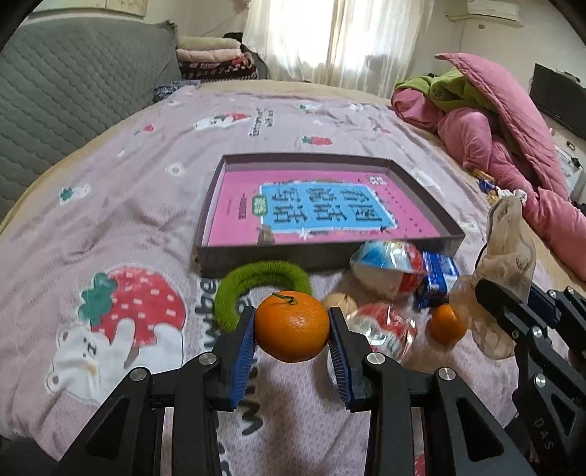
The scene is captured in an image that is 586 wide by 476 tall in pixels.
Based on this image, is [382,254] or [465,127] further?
[465,127]

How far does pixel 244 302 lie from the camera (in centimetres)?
19.2

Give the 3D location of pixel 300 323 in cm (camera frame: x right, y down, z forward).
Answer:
(0.3, 3.6, 9.7)

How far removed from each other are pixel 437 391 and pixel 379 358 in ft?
0.084

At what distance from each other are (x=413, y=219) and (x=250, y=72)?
1922mm

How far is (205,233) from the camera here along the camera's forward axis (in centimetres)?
23.2

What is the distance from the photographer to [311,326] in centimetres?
9.7

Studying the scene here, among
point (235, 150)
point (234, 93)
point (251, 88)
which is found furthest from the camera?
point (251, 88)

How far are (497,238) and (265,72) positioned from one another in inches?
106.63

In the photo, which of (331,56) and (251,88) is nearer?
(251,88)

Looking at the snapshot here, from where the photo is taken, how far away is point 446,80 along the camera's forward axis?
0.648 meters

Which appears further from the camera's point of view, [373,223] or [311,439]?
[373,223]

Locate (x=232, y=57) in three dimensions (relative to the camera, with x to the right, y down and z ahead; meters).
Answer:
(-0.465, -1.403, 1.405)

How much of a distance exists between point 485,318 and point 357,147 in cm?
49.1

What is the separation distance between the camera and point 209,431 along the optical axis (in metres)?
0.045

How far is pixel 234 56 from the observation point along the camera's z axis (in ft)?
4.616

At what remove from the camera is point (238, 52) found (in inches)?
55.81

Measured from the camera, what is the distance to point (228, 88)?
111.3 cm

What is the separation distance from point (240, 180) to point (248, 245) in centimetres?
18.4

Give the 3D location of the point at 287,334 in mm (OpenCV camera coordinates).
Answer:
(-2, 40, 95)

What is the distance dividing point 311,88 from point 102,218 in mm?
1377

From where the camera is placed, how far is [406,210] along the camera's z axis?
0.316m

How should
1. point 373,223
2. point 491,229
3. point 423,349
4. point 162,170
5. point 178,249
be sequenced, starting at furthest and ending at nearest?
point 162,170, point 373,223, point 178,249, point 423,349, point 491,229
